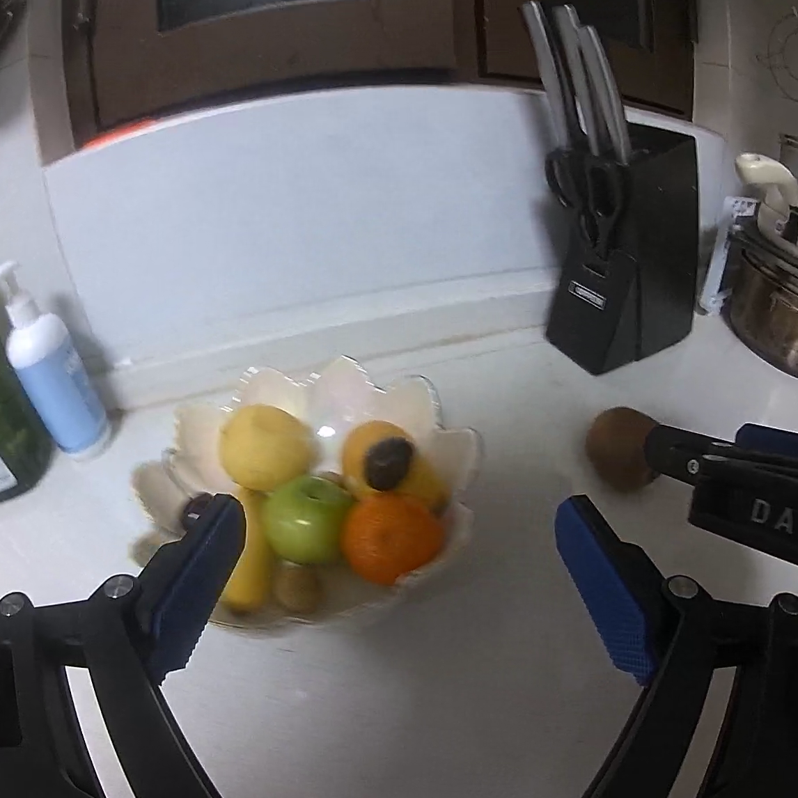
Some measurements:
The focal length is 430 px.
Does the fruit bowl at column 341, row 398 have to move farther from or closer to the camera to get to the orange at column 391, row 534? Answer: Closer
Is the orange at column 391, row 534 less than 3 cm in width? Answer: No
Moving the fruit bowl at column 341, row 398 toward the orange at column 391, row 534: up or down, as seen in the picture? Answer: Down
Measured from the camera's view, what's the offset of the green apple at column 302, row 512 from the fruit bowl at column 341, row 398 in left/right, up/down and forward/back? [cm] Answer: 0.9 cm to the left / 5.5 cm down / 8.8 cm back
